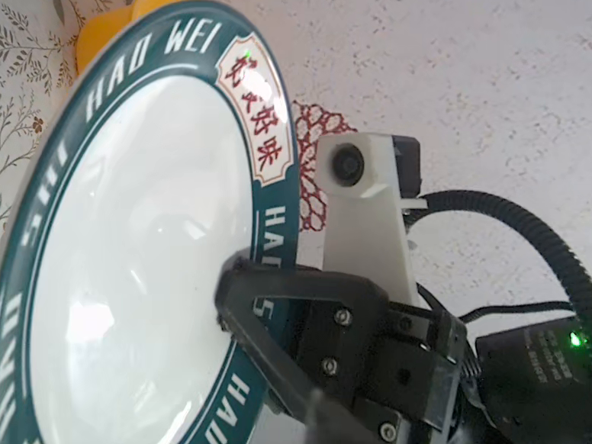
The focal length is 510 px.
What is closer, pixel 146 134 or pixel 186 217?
pixel 146 134

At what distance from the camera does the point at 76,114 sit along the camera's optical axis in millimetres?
107

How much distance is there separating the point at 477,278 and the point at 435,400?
0.525 meters

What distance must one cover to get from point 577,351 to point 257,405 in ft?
0.493

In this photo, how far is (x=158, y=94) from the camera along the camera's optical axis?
0.155m

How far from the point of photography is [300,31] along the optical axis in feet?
2.063

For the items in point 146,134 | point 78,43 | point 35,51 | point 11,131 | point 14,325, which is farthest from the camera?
point 78,43

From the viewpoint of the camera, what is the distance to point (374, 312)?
0.261 m

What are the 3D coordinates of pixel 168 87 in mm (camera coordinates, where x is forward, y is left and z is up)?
(160, 39, 40)

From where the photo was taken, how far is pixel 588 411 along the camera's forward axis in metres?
0.299

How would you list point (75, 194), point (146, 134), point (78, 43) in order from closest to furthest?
point (75, 194) → point (146, 134) → point (78, 43)

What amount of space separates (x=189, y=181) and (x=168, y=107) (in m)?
0.035

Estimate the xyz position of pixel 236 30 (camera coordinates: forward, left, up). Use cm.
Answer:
(18.3, 2.0, 6.4)

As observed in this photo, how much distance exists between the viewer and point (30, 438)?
0.405 feet

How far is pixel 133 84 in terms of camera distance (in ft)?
0.446

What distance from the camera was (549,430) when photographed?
12.14 inches

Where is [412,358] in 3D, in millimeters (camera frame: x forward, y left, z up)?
(257, -43, -52)

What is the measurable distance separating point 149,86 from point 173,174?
0.041 meters

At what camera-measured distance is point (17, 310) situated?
0.327ft

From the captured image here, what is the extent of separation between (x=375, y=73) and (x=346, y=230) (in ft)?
1.280

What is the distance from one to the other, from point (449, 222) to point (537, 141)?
124mm

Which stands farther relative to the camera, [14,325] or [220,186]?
[220,186]

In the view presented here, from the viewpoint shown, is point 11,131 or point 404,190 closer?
point 404,190
